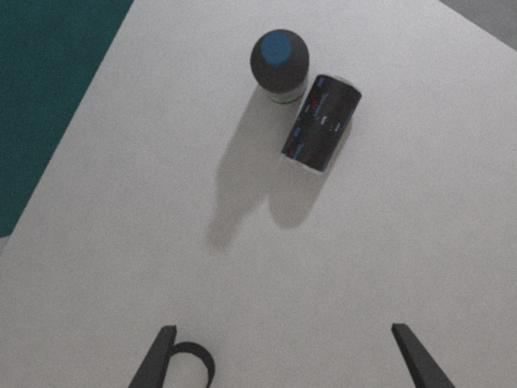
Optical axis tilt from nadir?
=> 11 deg
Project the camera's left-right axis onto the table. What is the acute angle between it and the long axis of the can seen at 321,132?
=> 65 deg
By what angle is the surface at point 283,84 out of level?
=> 55 deg
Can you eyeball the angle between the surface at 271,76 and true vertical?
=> 35 deg
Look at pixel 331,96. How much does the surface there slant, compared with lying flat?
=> 6 deg
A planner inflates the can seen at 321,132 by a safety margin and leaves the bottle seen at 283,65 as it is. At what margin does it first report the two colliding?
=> 0.3 inches
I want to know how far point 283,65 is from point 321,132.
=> 4.1 inches
